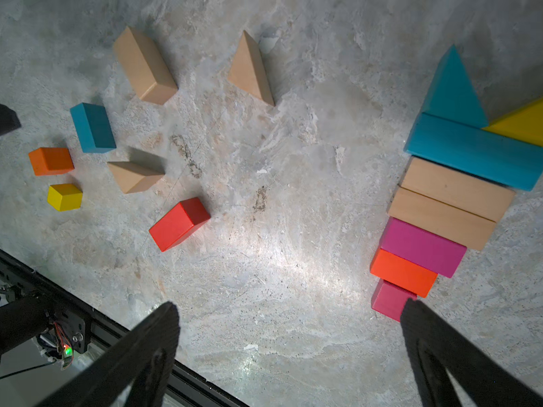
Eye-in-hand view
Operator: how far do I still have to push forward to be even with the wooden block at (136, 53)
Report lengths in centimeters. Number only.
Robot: 20.6
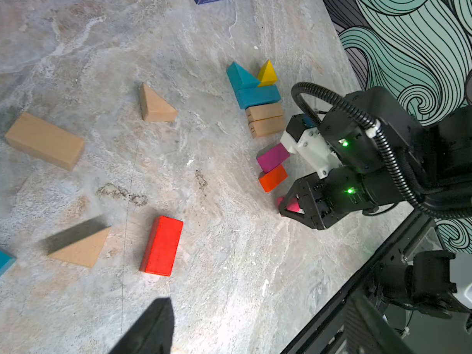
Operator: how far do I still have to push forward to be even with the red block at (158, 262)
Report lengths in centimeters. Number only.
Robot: 14.6
